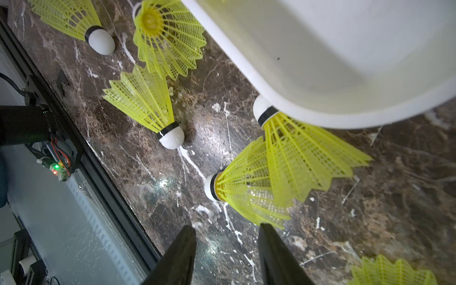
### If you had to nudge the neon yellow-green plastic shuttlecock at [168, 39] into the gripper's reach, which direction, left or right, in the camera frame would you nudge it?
Right

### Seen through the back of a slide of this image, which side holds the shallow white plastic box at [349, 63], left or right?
Left

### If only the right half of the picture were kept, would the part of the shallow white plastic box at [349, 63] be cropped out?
No

